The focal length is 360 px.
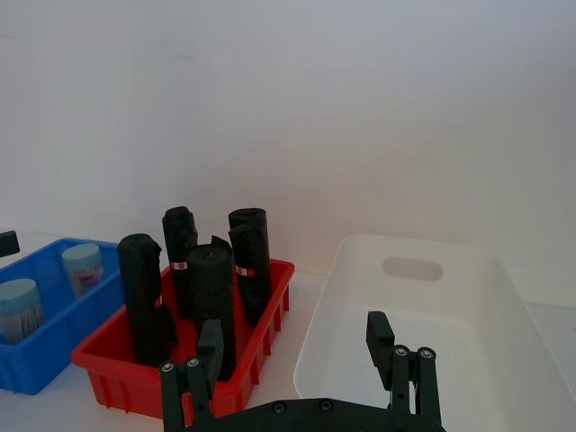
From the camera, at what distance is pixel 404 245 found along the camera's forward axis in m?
0.475

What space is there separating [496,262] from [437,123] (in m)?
0.192

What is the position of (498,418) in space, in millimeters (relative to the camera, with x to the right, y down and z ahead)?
(203, 194, 337)

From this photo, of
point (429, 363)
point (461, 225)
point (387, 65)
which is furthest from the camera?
point (461, 225)

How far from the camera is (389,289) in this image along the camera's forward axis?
0.496 m

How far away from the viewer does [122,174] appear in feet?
2.140

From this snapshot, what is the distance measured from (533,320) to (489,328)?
11.7 centimetres

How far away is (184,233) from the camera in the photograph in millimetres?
447

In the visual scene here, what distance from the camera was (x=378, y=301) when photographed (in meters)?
0.505

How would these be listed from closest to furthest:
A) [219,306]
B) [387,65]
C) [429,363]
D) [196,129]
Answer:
[429,363] → [219,306] → [387,65] → [196,129]

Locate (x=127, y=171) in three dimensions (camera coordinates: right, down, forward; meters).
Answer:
(-0.292, -0.083, 0.647)

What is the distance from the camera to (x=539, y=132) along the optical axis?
0.440 m

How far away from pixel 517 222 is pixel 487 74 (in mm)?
205

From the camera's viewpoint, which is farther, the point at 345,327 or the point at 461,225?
the point at 461,225

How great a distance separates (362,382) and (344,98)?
36.5 centimetres

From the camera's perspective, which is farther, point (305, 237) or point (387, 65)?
point (305, 237)

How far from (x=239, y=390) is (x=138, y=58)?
514mm

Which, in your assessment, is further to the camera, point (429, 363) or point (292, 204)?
point (292, 204)

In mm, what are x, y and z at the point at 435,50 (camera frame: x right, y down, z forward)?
(186, -208, 442)

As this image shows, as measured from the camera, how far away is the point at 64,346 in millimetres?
415

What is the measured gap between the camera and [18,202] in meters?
0.757

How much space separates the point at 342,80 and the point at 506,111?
0.212 meters

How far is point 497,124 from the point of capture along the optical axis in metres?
0.451
